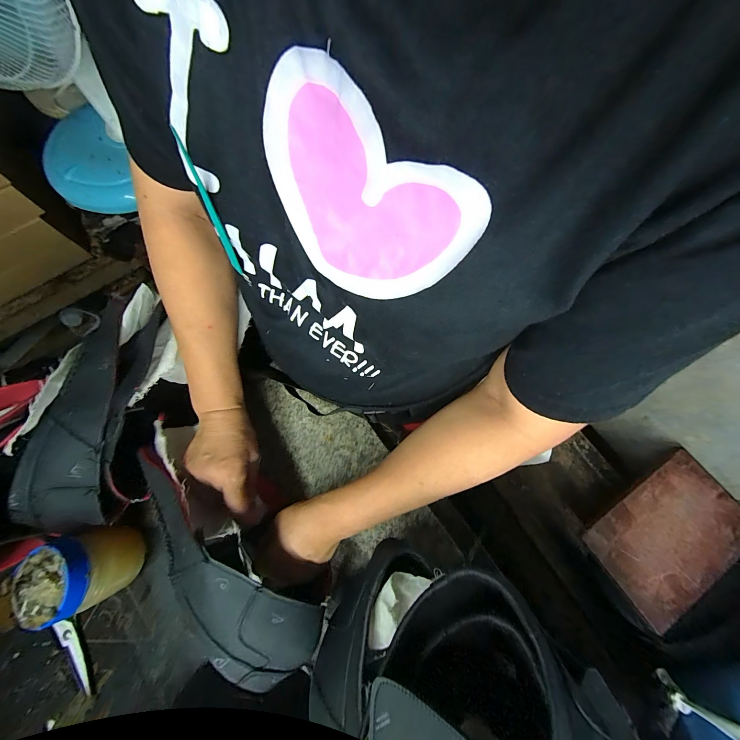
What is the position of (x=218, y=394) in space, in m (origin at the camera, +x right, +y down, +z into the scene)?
(-0.167, 0.027, 0.347)

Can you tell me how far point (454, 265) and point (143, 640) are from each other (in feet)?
1.79

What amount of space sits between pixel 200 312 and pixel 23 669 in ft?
1.62

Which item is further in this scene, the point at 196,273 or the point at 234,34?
the point at 196,273

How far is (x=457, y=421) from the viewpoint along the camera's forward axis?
284mm

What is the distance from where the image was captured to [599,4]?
88mm

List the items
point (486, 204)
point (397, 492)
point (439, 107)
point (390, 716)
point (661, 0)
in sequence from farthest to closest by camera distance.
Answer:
point (397, 492)
point (390, 716)
point (486, 204)
point (439, 107)
point (661, 0)

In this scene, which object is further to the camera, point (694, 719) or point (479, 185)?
point (694, 719)

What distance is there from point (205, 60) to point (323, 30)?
0.07 meters

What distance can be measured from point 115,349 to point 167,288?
0.10m

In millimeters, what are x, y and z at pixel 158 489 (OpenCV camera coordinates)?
(-233, 132, 345)

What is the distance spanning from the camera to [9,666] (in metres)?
0.38

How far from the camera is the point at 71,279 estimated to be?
84.6 cm

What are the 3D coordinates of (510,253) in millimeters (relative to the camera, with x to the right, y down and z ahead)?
(64, -53, 142)

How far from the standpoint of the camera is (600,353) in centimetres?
16.8

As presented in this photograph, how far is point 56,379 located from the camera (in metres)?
0.34

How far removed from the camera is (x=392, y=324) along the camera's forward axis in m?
0.20

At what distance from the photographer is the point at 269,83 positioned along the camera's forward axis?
139 millimetres

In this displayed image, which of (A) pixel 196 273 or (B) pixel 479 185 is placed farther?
(A) pixel 196 273

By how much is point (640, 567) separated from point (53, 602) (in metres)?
0.84

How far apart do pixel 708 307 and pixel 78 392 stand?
0.50 meters

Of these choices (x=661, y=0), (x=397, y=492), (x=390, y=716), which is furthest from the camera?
(x=397, y=492)

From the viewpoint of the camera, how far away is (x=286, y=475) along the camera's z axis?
1.385 feet
